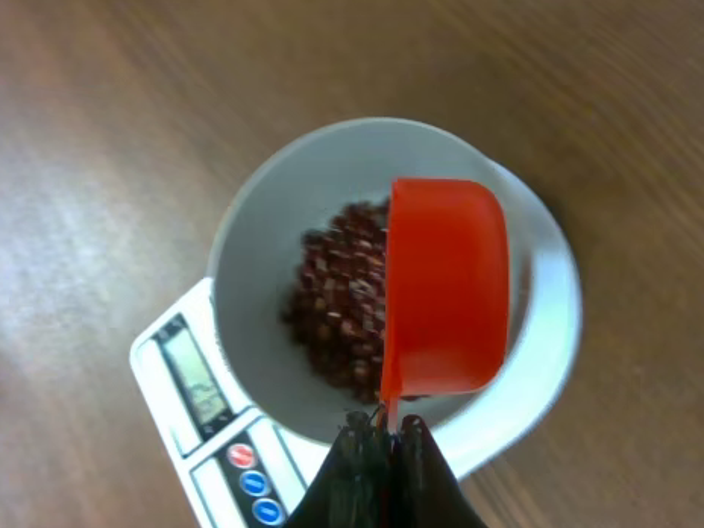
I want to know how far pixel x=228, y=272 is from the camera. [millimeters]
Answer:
Maybe 199 millimeters.
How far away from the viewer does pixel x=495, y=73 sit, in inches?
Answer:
About 10.7 inches.
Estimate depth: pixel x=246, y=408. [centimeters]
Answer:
24.8 centimeters from the camera.
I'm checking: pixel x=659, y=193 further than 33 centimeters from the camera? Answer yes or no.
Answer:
No.
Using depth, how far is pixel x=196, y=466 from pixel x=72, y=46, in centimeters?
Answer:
I'd say 33.1 centimeters.
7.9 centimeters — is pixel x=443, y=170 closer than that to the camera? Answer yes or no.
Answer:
No.
